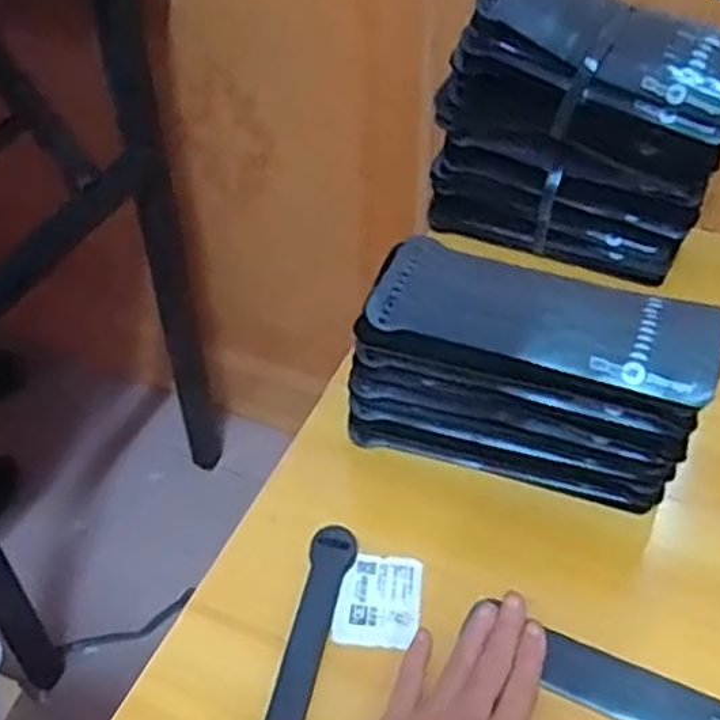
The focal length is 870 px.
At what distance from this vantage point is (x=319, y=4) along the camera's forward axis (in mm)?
907

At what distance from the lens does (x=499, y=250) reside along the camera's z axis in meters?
0.75

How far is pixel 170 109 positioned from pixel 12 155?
208mm

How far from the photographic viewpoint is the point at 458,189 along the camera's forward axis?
732 millimetres

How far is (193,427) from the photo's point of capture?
3.915 ft

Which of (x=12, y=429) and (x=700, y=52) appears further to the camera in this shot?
(x=12, y=429)

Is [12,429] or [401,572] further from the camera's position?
[12,429]

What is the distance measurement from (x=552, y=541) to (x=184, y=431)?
0.73 metres

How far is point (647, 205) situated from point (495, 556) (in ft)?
1.01

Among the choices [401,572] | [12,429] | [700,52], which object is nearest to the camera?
[401,572]

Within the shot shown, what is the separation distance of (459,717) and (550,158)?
0.43 meters

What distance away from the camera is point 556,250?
28.56 inches

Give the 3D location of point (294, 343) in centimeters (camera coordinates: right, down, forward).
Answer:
(-9.2, -2.4, 121.4)

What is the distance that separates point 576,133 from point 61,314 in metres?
1.02

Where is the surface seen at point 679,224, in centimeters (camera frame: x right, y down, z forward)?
(24.7, -10.4, 68.1)

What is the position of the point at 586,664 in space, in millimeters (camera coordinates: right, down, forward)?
(125, 169, 486)

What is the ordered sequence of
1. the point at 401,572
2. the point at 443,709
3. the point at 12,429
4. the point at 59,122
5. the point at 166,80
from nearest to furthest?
the point at 443,709 → the point at 401,572 → the point at 59,122 → the point at 166,80 → the point at 12,429

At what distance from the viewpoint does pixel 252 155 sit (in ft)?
3.20

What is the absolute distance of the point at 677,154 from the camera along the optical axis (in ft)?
2.13

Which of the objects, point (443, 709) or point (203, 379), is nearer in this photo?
point (443, 709)

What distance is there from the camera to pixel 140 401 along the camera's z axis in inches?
51.80

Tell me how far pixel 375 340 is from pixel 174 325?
0.61 metres

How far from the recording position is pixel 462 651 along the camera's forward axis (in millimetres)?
481
